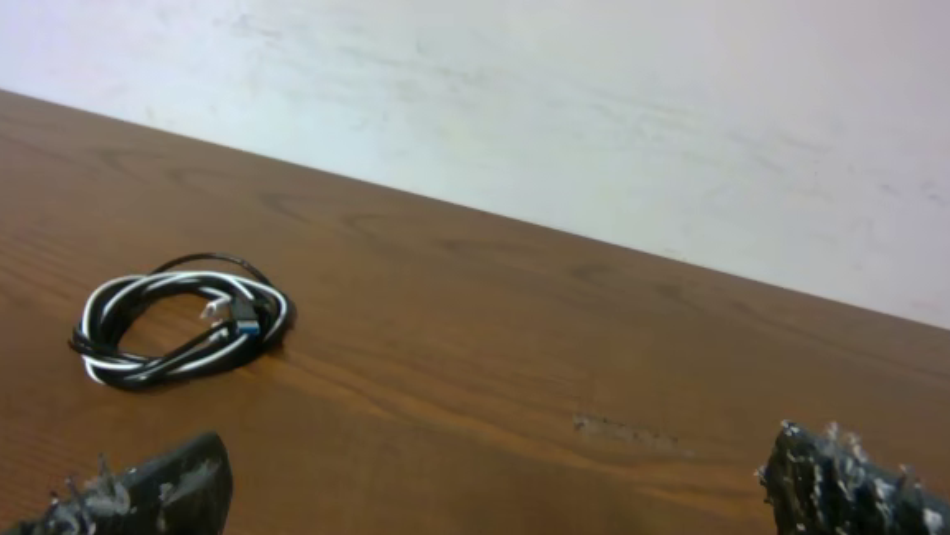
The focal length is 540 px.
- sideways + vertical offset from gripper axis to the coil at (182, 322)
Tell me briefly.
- You'd move 214 millimeters to the left and 100 millimeters down.
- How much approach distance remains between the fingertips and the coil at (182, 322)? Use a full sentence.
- Ignoring sideways offset, the coil at (182, 322) is ahead of the fingertips along the tool axis by 255 millimeters.
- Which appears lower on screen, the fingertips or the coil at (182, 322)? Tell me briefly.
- In the image, the fingertips appear lower than the coil at (182, 322).
